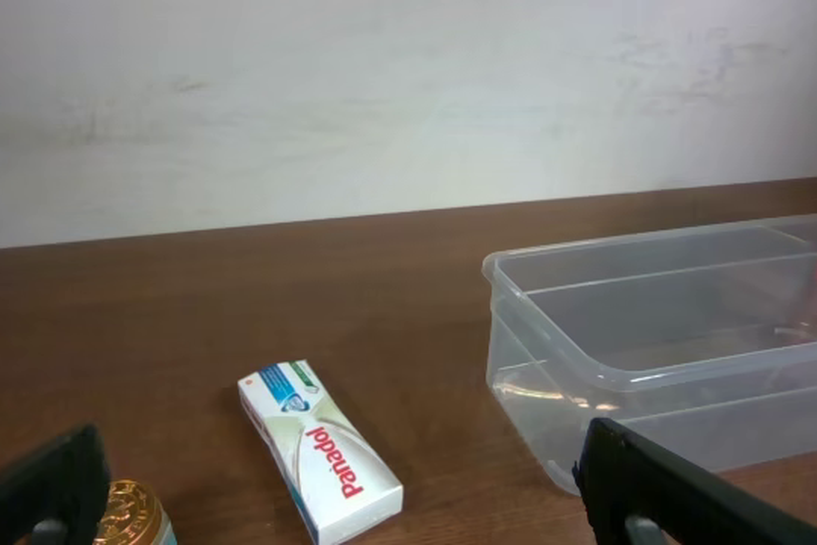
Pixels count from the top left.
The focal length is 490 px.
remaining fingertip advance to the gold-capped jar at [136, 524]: 0.070 metres
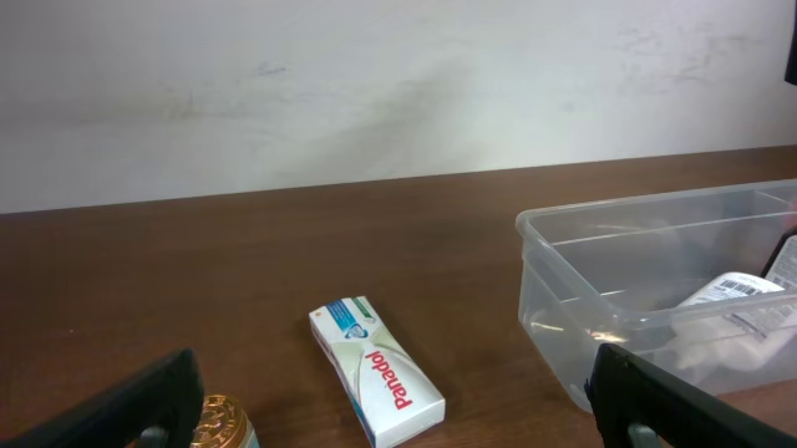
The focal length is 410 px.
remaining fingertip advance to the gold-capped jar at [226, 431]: 0.070 metres
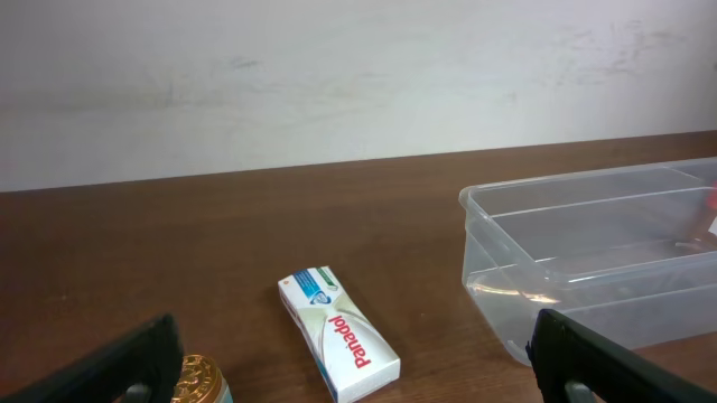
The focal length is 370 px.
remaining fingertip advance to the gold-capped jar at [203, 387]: 0.070 metres
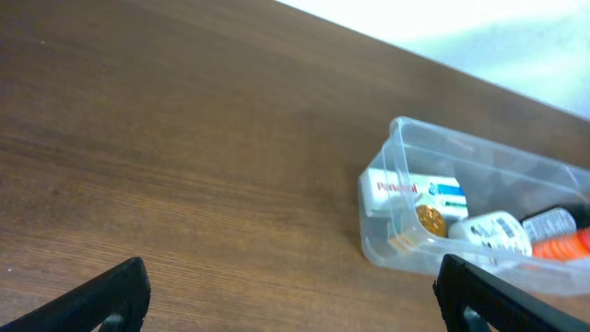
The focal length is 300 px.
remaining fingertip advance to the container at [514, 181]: 0.256 metres
